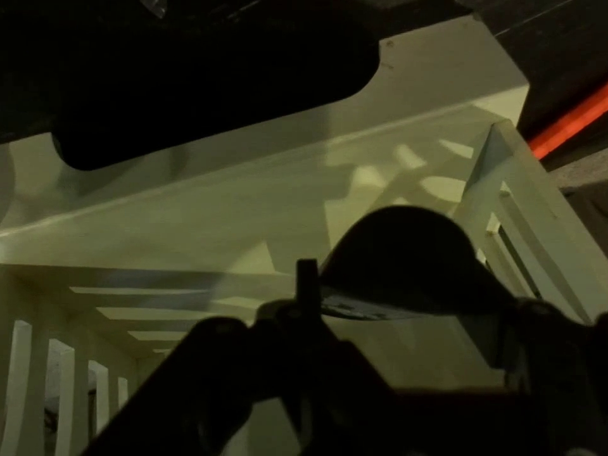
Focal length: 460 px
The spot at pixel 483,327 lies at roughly 143 millimeters from the camera.
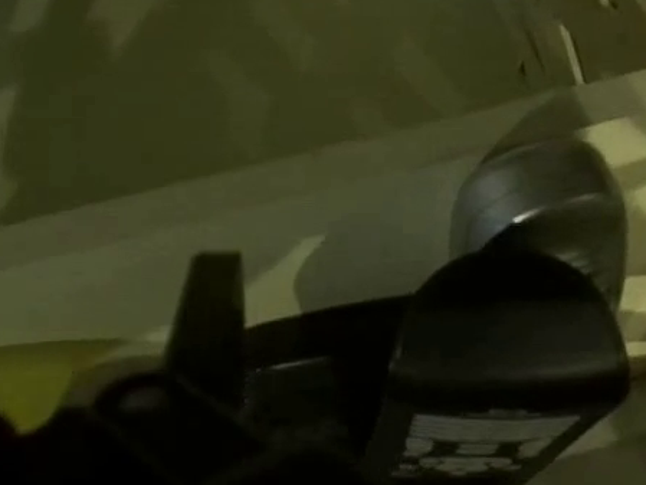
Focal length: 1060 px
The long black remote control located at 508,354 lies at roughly 216 millimeters from the camera.
